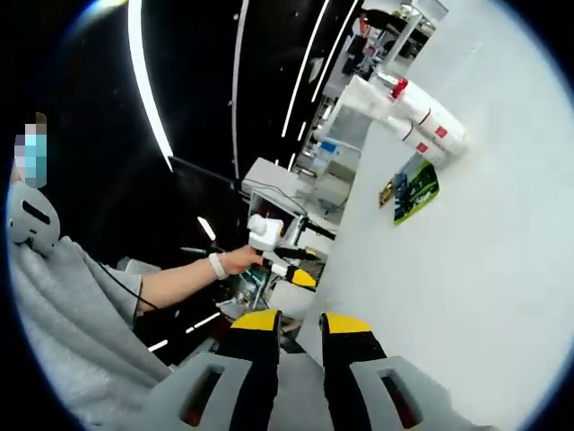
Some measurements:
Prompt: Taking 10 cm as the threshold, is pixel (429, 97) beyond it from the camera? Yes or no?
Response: Yes

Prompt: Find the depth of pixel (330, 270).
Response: 54.0 cm

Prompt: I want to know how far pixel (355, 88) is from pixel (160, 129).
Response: 196.4 cm

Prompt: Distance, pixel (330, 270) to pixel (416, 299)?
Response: 36.7 cm

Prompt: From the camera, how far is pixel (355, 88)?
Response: 21.7 cm

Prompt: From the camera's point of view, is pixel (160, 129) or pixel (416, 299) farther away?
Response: Pixel (160, 129)

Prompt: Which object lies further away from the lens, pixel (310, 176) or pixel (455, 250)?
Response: Pixel (310, 176)

